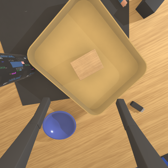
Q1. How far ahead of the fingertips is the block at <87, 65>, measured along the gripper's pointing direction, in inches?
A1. 4.1 in

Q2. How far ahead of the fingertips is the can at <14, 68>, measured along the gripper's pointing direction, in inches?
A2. 1.8 in

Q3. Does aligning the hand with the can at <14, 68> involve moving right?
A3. no

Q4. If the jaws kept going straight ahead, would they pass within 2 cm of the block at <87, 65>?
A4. yes

